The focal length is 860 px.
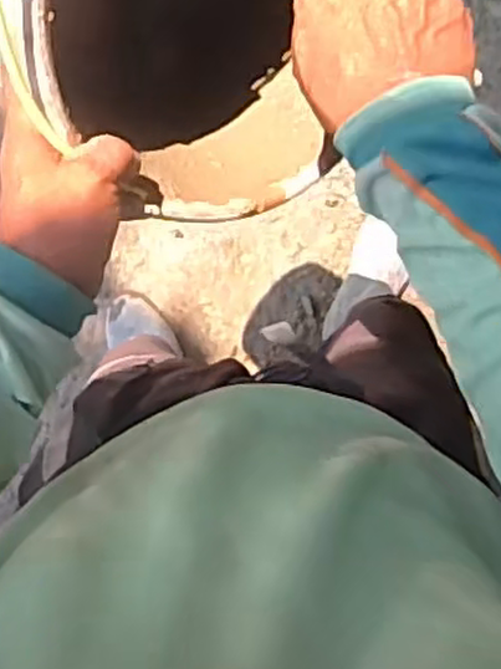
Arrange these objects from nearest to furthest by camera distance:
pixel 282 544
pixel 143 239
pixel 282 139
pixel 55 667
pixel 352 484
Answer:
1. pixel 55 667
2. pixel 282 544
3. pixel 352 484
4. pixel 282 139
5. pixel 143 239

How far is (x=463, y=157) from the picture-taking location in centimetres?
40.4

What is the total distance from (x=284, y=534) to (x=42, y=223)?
188mm

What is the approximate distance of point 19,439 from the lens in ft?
1.471

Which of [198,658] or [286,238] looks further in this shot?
[286,238]

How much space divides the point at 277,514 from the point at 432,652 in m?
0.097

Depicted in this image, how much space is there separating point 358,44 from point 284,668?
288 mm

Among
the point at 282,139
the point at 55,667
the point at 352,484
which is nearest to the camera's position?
the point at 55,667

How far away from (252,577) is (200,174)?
12.24 inches

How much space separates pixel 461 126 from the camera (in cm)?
40.4

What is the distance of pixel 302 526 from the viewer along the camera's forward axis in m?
0.383

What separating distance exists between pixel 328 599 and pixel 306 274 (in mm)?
1148

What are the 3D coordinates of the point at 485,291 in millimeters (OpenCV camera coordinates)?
(108, -20, 402)

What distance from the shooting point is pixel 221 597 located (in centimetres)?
34.0

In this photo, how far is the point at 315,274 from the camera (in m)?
1.466

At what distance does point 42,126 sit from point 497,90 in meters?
1.128

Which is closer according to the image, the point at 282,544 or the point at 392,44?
the point at 282,544

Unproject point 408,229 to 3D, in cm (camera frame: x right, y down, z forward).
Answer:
(7.7, -5.1, 42.1)

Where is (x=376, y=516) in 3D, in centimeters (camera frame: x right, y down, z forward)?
(5.6, 8.1, 40.4)

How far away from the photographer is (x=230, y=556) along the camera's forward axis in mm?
364

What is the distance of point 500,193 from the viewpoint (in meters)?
0.406

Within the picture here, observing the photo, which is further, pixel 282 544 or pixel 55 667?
pixel 282 544

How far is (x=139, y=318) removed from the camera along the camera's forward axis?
4.574 ft
